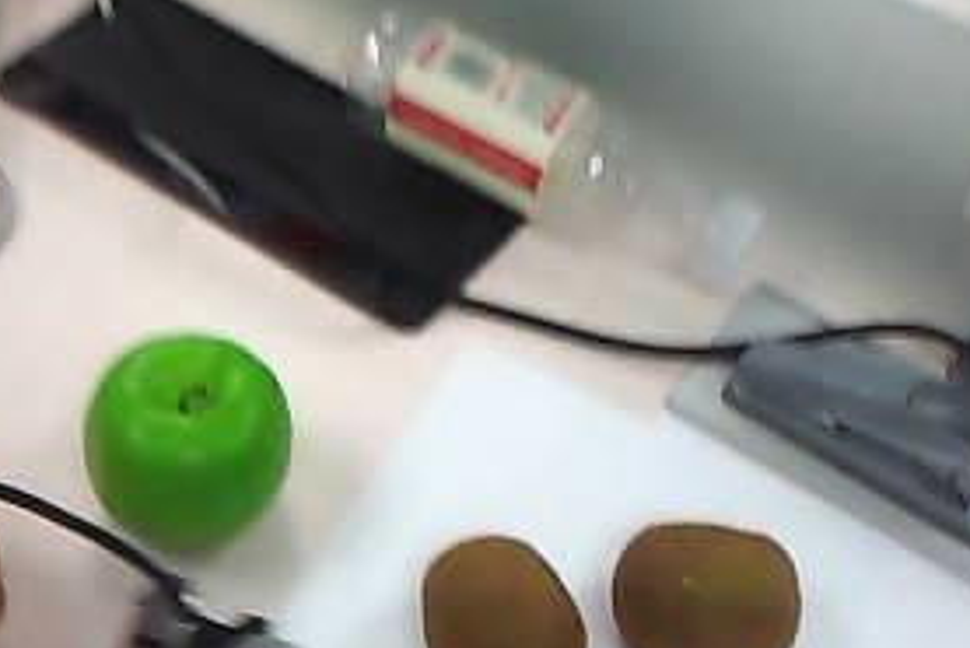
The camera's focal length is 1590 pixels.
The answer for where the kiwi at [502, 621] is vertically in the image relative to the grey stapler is down.
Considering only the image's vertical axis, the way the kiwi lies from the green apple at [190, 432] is down.
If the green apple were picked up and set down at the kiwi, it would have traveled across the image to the right.
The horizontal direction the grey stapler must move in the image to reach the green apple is left.
